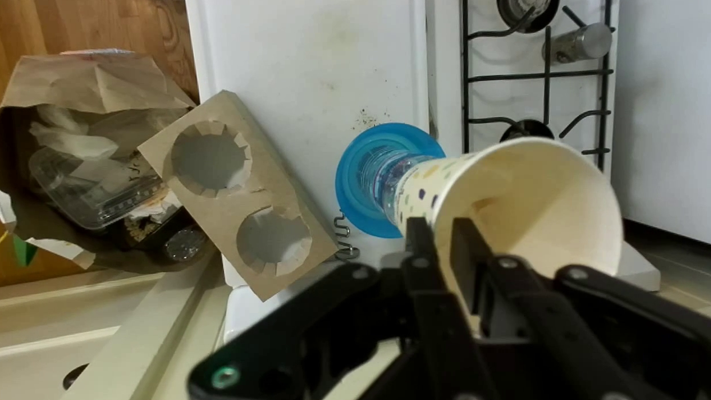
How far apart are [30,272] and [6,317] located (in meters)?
0.30

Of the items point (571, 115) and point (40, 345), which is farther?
point (40, 345)

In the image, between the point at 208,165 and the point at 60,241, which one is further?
the point at 60,241

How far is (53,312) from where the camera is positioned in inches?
43.70

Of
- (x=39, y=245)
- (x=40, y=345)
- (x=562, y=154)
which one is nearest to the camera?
(x=562, y=154)

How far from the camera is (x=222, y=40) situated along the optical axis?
49.7 cm

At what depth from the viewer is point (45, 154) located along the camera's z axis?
0.62 meters

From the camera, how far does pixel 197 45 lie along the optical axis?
49.5 cm

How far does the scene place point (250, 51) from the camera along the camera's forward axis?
504mm

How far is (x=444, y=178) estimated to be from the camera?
0.19 m

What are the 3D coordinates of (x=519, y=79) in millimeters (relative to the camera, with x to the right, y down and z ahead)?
(242, -178, 618)

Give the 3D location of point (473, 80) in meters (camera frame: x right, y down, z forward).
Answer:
(0.168, -0.171, 0.598)

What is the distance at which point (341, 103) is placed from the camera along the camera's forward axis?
0.53m

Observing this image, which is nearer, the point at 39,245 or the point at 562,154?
the point at 562,154

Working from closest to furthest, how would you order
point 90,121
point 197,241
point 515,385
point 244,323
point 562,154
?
point 515,385 < point 562,154 < point 244,323 < point 90,121 < point 197,241

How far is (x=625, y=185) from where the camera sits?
72.8 centimetres

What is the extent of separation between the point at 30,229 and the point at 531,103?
0.73 m

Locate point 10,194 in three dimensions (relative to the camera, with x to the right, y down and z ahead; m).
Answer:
(-0.458, -0.008, 0.566)

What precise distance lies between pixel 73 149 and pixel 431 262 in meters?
0.66

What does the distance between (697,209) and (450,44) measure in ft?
1.45

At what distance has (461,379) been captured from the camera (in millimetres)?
73

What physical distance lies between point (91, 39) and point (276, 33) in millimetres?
1104

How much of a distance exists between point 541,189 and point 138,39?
143.8 centimetres
